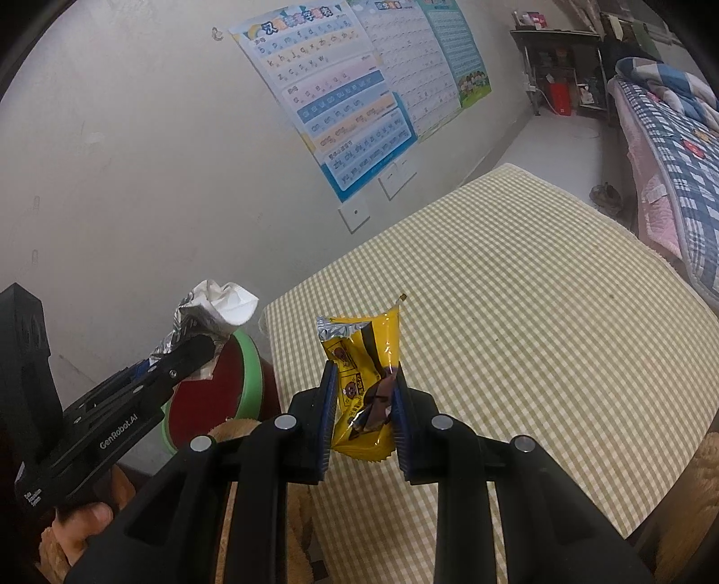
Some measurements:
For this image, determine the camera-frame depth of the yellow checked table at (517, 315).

27.2cm

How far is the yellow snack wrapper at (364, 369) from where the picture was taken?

11.2cm

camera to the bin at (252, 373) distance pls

35.7cm

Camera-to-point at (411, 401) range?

9.1cm

